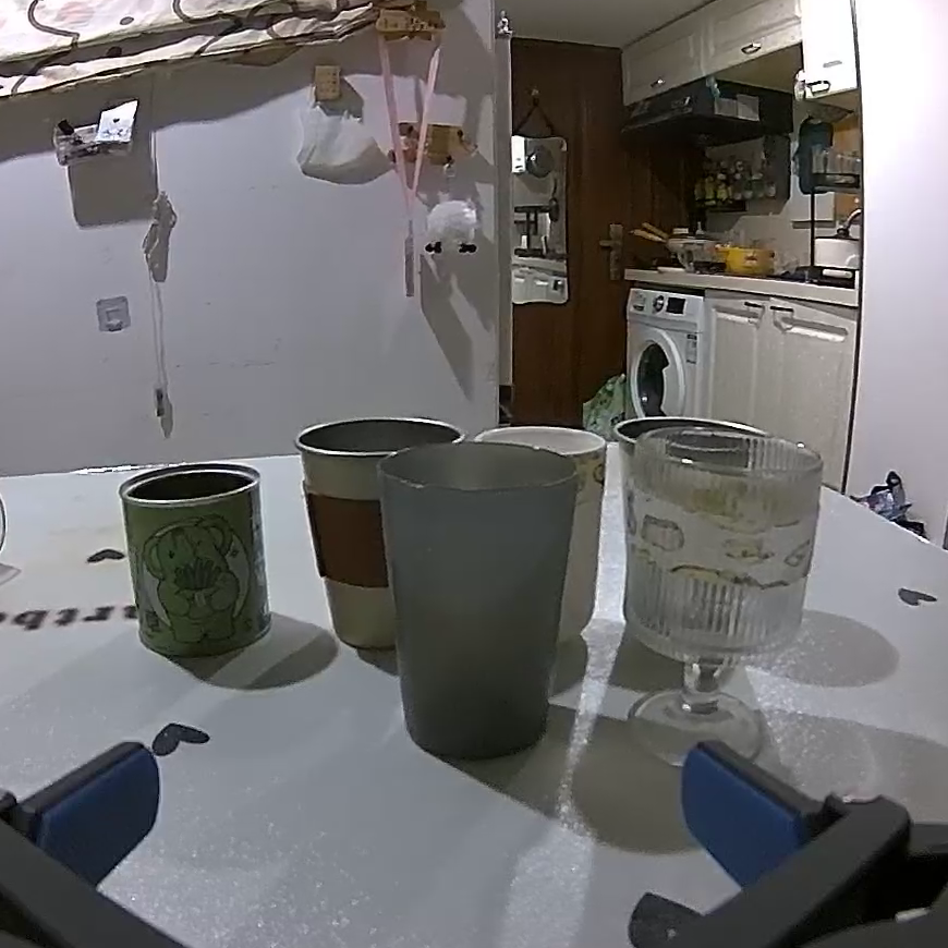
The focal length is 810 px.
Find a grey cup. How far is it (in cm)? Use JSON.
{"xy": [478, 522], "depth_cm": 27.2}
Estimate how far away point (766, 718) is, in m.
0.324
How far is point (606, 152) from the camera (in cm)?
317.3
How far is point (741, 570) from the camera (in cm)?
25.8
